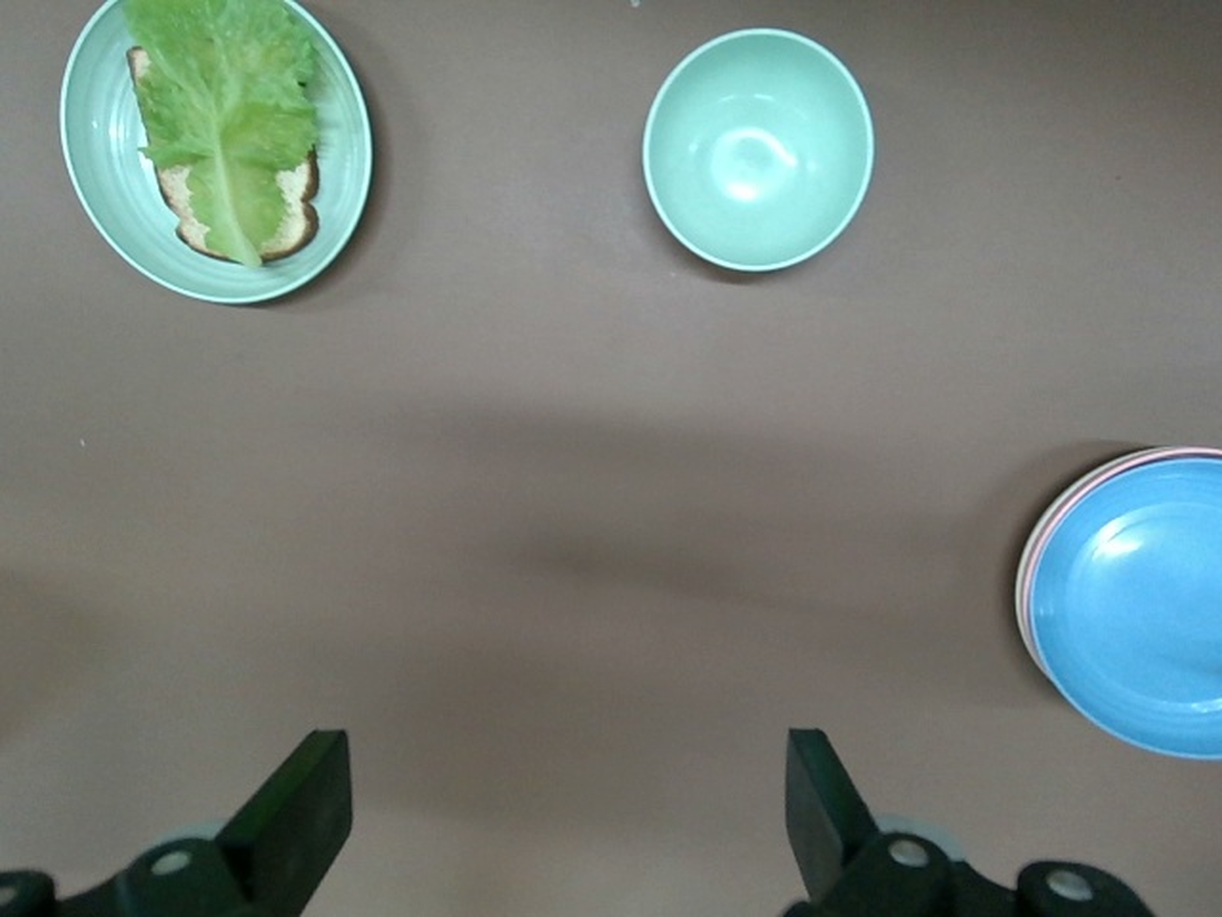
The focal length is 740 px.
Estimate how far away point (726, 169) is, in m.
0.467
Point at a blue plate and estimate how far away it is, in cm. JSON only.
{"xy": [1127, 587], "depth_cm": 52.3}
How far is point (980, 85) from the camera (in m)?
0.464
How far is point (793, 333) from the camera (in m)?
0.501
